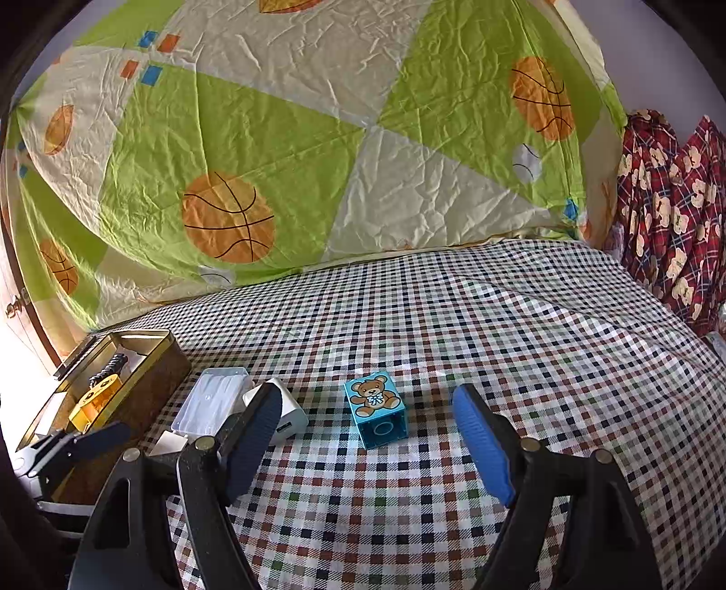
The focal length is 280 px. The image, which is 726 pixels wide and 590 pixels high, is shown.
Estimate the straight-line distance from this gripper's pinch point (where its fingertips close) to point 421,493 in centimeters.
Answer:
7.6

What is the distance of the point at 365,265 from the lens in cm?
43.7

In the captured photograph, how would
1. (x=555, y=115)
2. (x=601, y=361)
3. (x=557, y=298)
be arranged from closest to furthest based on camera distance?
(x=601, y=361) → (x=557, y=298) → (x=555, y=115)

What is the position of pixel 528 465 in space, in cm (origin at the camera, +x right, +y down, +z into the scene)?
(4.6, 4.3, 6.1)

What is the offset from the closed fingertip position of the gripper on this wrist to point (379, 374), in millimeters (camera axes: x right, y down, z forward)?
(8, 6, 60)

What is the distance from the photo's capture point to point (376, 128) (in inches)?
12.87

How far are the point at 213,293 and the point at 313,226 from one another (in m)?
0.237

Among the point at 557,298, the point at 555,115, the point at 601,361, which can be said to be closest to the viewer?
the point at 601,361

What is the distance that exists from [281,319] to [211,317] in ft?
0.460

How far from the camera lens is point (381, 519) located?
126 millimetres

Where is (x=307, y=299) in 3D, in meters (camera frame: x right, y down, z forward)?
(-0.079, -0.018, 0.374)

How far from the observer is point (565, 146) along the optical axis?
1.049 ft

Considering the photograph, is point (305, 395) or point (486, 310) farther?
point (486, 310)

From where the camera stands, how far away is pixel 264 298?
40.2 centimetres

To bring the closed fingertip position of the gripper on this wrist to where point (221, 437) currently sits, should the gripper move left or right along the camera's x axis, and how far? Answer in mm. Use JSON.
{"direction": "left", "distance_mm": 46}

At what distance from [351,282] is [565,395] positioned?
0.306 m

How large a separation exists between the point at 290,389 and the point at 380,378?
94mm

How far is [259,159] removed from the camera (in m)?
0.333

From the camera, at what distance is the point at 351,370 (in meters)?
0.243

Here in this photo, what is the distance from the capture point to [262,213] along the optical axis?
14.76 inches

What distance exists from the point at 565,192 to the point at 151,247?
2.415 ft

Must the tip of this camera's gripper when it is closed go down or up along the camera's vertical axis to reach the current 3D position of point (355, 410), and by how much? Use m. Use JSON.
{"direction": "down", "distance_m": 0.024}

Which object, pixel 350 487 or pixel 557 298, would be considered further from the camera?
pixel 557 298

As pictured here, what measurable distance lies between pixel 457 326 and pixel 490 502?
0.577 feet

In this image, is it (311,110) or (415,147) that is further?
(415,147)

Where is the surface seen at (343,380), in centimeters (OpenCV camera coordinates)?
(-1.9, 5.8, 23.3)

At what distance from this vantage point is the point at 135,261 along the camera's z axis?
397 millimetres
